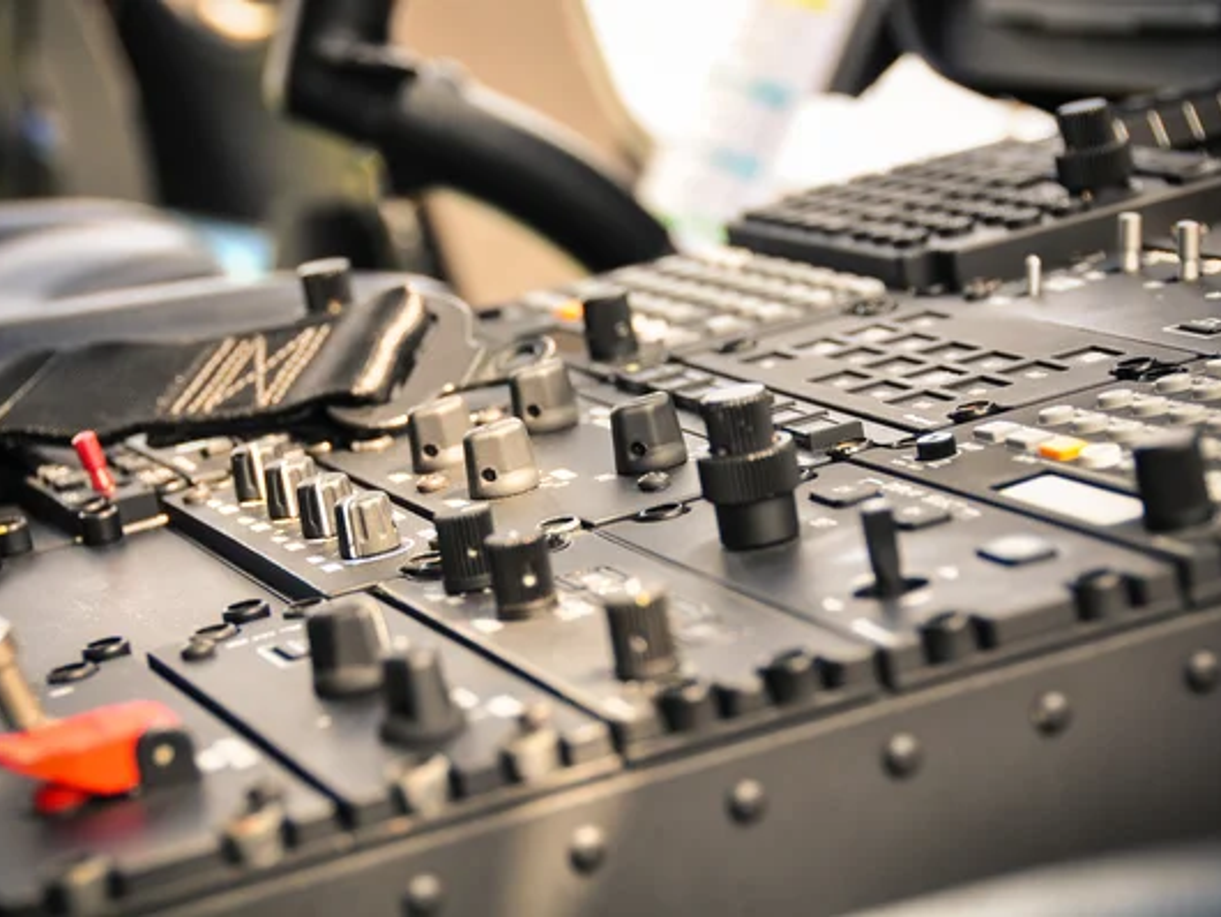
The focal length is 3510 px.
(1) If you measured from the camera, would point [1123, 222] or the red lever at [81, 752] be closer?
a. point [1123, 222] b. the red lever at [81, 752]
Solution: b
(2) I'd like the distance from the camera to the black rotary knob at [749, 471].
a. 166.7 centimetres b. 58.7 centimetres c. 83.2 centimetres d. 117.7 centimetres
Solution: c
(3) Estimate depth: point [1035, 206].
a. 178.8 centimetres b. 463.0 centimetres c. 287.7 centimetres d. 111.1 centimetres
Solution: d
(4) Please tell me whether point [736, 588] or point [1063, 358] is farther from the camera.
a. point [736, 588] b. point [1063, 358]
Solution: b
